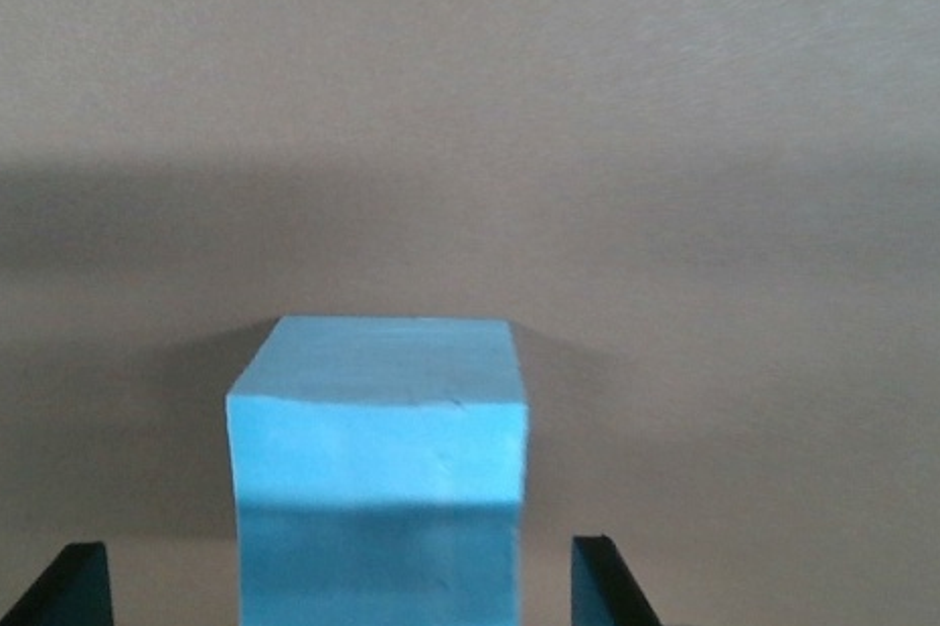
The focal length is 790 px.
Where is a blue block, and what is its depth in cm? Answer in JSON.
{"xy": [377, 430], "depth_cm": 14.0}
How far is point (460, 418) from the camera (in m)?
0.14
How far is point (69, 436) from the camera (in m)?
0.22
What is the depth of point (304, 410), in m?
0.14
